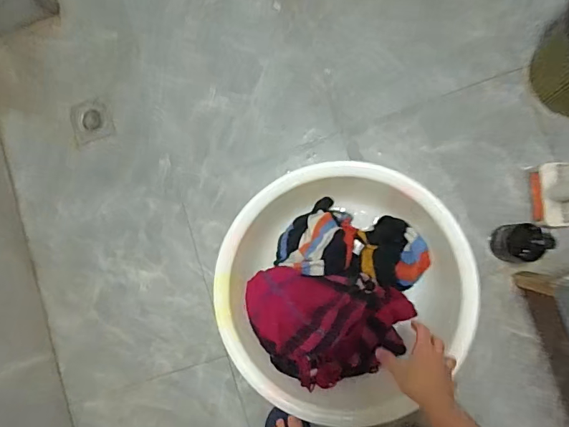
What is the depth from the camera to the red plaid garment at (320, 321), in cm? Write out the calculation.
Edge pixels: (246, 311), (417, 313)
Actual span across the view ≈ 33.6 cm
Apparent span = sqrt((417 - 246)^2 + (313 - 311)^2) = 171 px
Focal length ≈ 440 px
Distance = focal length * actual span / apparent span = 440 * 33.6 / 171 = 86.5 cm
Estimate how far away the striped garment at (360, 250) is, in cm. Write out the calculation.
Edge pixels: (287, 227), (427, 269)
Actual span across the view ≈ 30.0 cm
Apparent span = sqrt((427 - 287)^2 + (269 - 227)^2) = 146 px
Distance = focal length * actual span / apparent span = 440 * 30.0 / 146 = 90.4 cm
